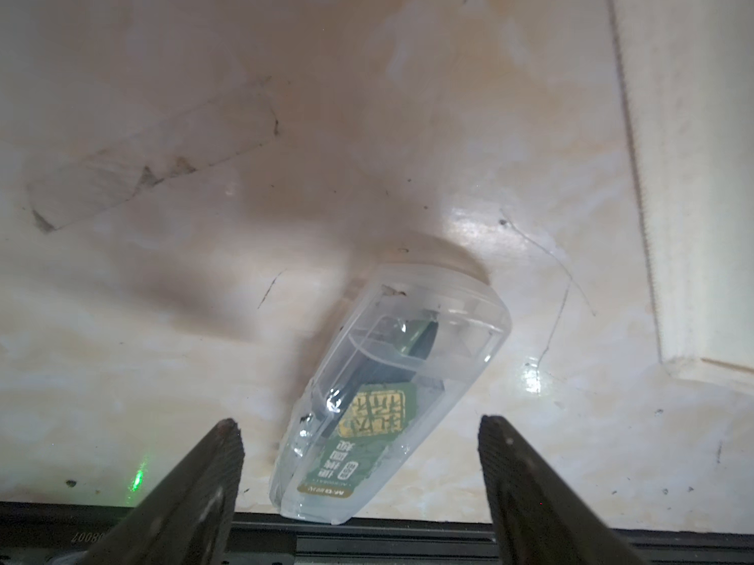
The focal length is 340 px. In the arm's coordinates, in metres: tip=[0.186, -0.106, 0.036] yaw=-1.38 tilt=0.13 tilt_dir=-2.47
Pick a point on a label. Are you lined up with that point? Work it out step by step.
Label: at (381, 410)
Going straight down, the gripper lands at: (353, 402)
Offset right in the image ≈ 0.009 m
Offset up in the image ≈ -0.004 m
Image right, in the arm's axes = (cos(yaw), sin(yaw)) = (cos(-1.38), sin(-1.38)) = (0.190, -0.982)
Image up, in the arm's axes = (-sin(yaw), cos(yaw)) = (0.982, 0.190)
Move = offset right × image right + offset up × image up = 0.009 × (0.190, -0.982) + (-0.004) × (0.982, 0.190) = (-0.002, -0.010) m
New position = tip + move = (0.186, -0.106) + (-0.002, -0.010) = (0.184, -0.116) m
Length of the move = √((-0.002)² + (-0.010)²) = 0.010 m
Lined up (within 0.02 m)? 0.010 < 0.02, so yes
